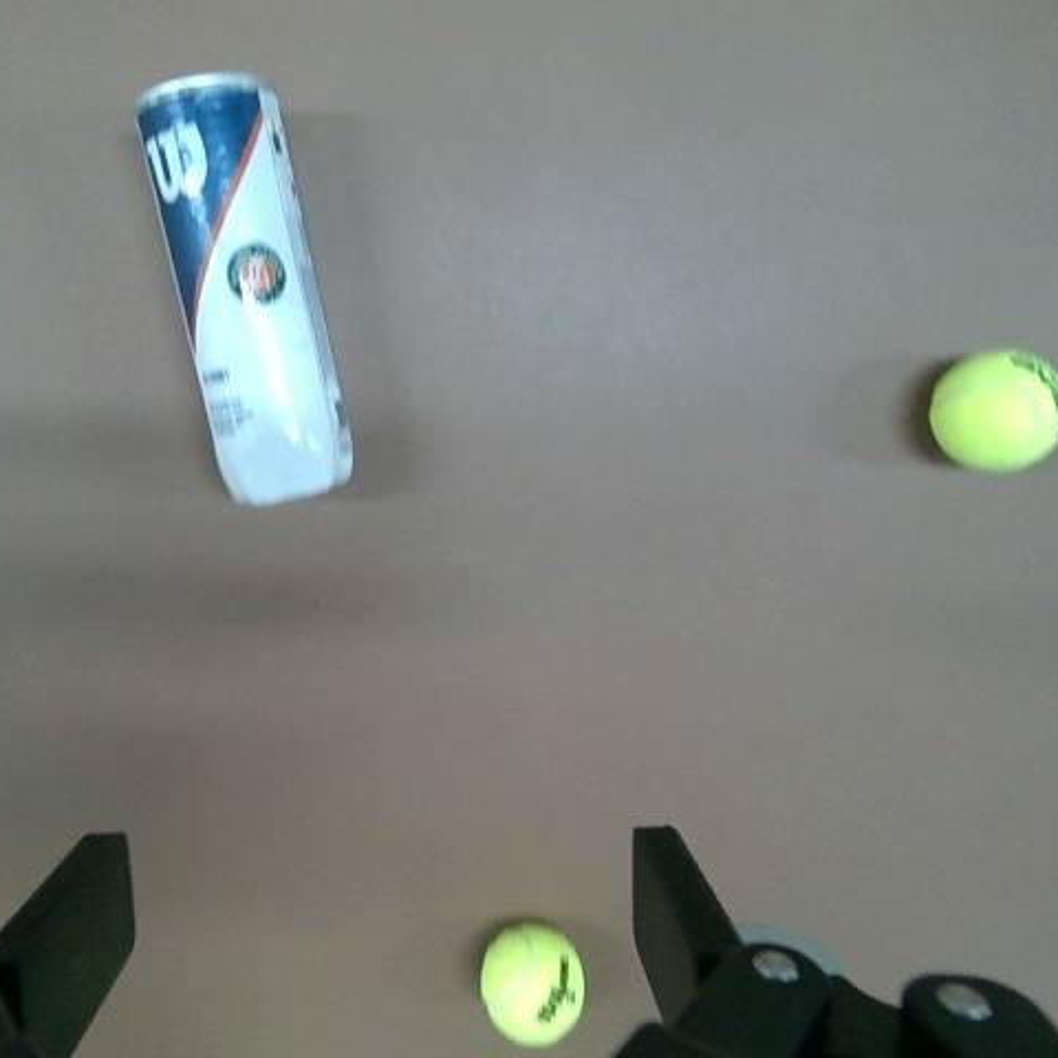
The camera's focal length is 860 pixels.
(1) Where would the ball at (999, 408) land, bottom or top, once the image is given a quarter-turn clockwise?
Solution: bottom
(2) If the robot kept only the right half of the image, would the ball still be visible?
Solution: yes
